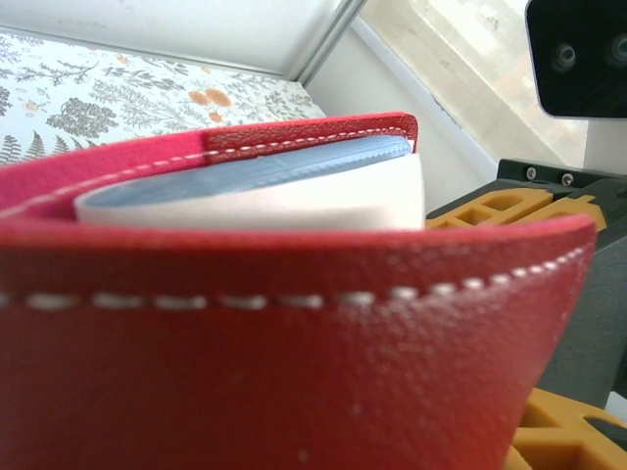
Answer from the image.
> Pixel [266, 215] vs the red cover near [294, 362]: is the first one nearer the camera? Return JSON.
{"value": false}
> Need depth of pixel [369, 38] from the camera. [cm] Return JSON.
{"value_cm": 78.4}
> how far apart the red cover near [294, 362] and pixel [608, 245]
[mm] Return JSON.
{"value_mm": 86}
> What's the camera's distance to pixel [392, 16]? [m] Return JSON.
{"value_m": 0.757}
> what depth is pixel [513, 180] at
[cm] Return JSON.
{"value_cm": 14.7}
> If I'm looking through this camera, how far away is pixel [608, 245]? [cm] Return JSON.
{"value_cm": 9.0}
